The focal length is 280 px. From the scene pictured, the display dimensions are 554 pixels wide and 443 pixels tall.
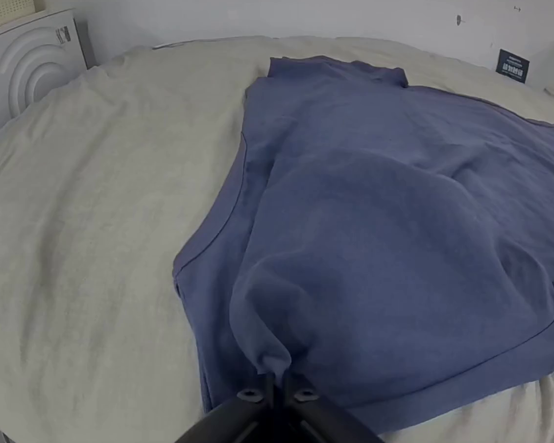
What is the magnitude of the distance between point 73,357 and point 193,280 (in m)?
0.093

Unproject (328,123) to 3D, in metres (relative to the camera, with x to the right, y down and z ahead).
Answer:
(0.052, -0.100, 0.271)

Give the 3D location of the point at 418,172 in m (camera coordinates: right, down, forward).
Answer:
(0.092, -0.034, 0.168)

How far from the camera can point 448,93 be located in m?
0.394

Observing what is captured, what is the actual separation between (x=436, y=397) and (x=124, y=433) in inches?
6.12

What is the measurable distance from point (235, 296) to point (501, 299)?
0.480 feet

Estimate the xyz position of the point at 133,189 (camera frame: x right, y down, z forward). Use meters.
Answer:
(-0.126, -0.031, 0.226)

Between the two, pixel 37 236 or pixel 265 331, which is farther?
pixel 37 236

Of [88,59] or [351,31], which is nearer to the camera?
[351,31]

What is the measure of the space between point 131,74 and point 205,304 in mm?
652

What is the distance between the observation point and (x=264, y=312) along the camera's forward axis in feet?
0.406

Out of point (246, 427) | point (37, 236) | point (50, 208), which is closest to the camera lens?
point (246, 427)

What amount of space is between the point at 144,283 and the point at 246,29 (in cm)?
114.3

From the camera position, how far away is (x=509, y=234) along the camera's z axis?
0.555ft

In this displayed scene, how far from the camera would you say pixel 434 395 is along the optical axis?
0.100 m

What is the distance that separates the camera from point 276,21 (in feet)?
3.036

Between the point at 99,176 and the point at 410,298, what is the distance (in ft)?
0.952

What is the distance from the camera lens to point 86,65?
3.184 feet

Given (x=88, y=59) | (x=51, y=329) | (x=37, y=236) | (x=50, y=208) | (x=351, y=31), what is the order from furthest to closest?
(x=88, y=59), (x=351, y=31), (x=50, y=208), (x=37, y=236), (x=51, y=329)

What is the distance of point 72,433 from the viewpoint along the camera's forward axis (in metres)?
0.093

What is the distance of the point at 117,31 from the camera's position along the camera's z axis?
3.194 ft

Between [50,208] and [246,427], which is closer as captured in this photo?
[246,427]

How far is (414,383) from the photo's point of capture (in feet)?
0.342
